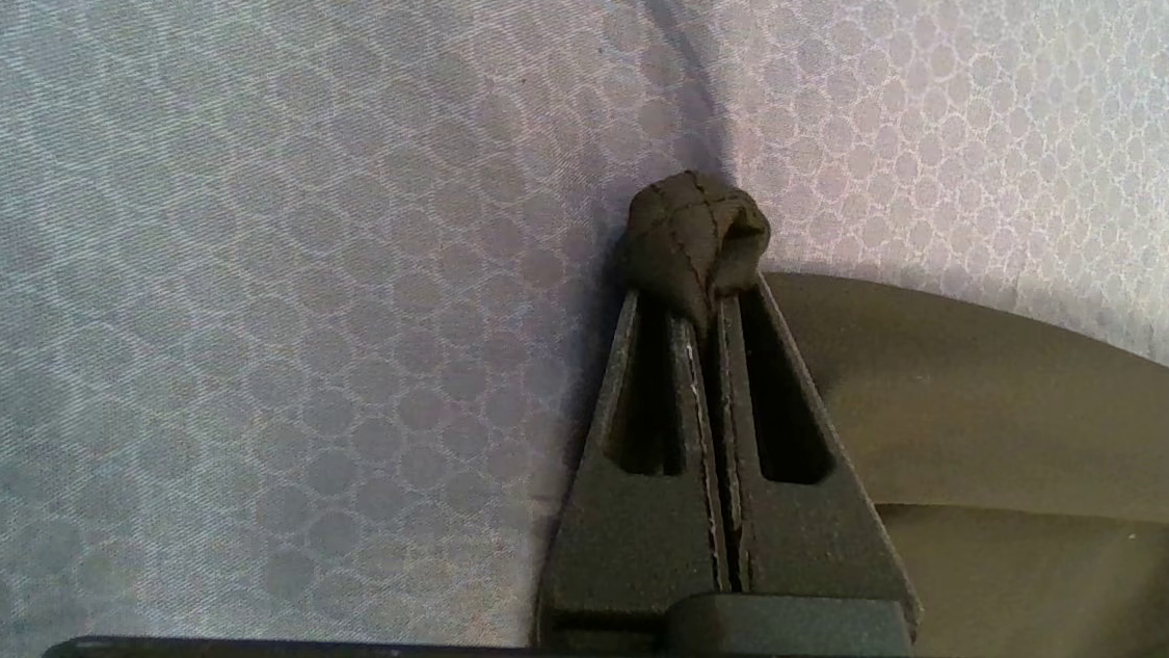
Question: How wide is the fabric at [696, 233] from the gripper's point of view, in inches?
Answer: 0.9

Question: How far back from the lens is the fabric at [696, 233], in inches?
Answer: 4.2

